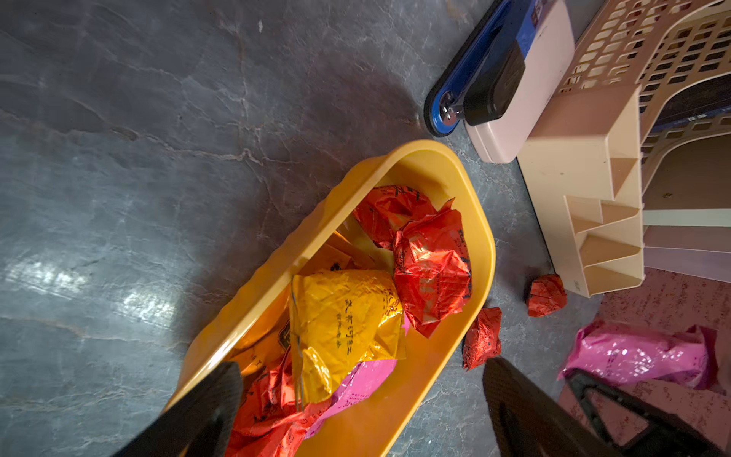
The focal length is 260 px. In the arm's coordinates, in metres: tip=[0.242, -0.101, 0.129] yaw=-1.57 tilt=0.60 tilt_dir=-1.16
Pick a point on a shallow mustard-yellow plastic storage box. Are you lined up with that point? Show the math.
Shallow mustard-yellow plastic storage box: at (422, 165)
Where the gripper would land if lowered straight down: (323, 321)
Gap right in the picture ~ 0.100 m
Gap up in the picture ~ 0.066 m
Picture right, in the arm's axes = (cos(yaw), sin(yaw)) = (cos(-1.57), sin(-1.57)) = (0.001, -1.000)
Picture up, in the arm's axes = (-sin(yaw), cos(yaw)) = (1.000, 0.001)
Move = gap right * picture right + gap up * picture up = 0.100 * (0.001, -1.000) + 0.066 * (1.000, 0.001) = (0.066, -0.100) m
Goal = tip + move = (0.242, -0.101) + (0.066, -0.100) = (0.308, -0.201) m
Length of the move = sqrt(0.066**2 + (-0.100)**2) = 0.120 m
Lined up (within 0.02 m)? 0.120 >= 0.02, so no
